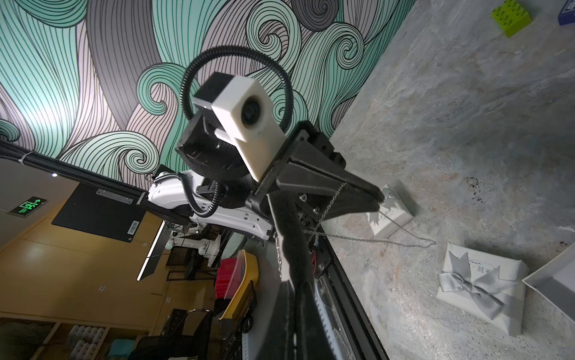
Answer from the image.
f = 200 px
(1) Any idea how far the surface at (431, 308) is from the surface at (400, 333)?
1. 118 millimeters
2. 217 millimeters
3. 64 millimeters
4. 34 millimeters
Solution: 3.
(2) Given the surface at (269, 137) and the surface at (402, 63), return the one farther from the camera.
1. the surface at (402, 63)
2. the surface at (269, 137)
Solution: 1.
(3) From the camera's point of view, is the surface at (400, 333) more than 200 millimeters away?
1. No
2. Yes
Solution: 2.
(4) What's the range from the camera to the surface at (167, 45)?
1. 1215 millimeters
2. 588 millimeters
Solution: 2.
